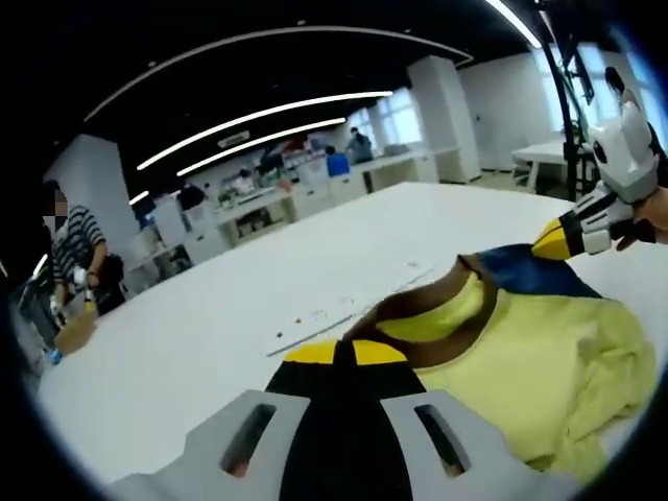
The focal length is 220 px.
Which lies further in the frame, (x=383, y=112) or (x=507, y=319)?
(x=383, y=112)

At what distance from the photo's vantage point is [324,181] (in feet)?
7.32

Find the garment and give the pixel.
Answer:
(523, 355)

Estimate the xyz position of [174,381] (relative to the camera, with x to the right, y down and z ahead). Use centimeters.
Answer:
(-24.9, 20.1, 20.9)

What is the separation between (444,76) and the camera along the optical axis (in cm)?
287.6

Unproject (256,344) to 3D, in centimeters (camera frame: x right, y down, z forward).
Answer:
(-11.9, 13.7, 26.7)

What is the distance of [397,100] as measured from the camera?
4.27 metres

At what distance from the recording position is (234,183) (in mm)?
4979

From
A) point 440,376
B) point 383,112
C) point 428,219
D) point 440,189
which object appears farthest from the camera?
point 383,112

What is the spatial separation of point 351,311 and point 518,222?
38.6 cm

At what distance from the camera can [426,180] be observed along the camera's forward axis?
2.72 meters

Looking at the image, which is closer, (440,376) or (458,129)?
(440,376)

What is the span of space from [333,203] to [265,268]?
5.892 feet

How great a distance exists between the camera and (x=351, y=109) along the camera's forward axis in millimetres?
5489

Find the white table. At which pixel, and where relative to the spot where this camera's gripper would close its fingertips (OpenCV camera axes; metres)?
(210,335), offset (-0.221, 0.101, 0.180)

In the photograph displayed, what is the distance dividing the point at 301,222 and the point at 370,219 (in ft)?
0.97

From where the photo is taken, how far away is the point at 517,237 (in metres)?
0.31

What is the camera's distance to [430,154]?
2655mm

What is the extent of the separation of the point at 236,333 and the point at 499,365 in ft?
1.14
